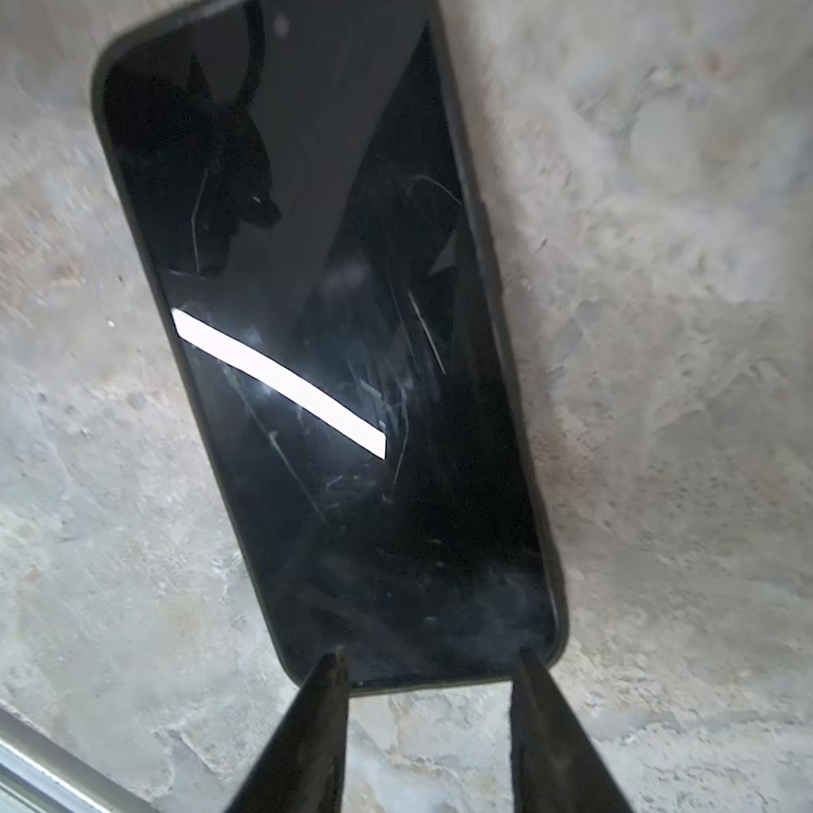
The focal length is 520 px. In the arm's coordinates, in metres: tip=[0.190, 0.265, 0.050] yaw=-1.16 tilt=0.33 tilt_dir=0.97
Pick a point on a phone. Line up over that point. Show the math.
Phone: pixel (322, 306)
Going straight down, the gripper lands at: (435, 587)
Gap right in the image ≈ -0.025 m
Gap up in the image ≈ 0.062 m
Image right, in the arm's axes = (cos(yaw), sin(yaw)) = (cos(-1.16), sin(-1.16)) = (0.399, -0.917)
Image up, in the arm's axes = (-sin(yaw), cos(yaw)) = (0.917, 0.399)
Move = gap right × image right + gap up × image up = -0.025 × (0.399, -0.917) + 0.062 × (0.917, 0.399) = (0.047, 0.048) m
Goal = tip + move = (0.190, 0.265) + (0.047, 0.048) = (0.237, 0.313) m
Length of the move = √(0.047² + 0.048²) = 0.067 m
Lined up to begin with (within 0.02 m)? 0.067 ≥ 0.02, so no
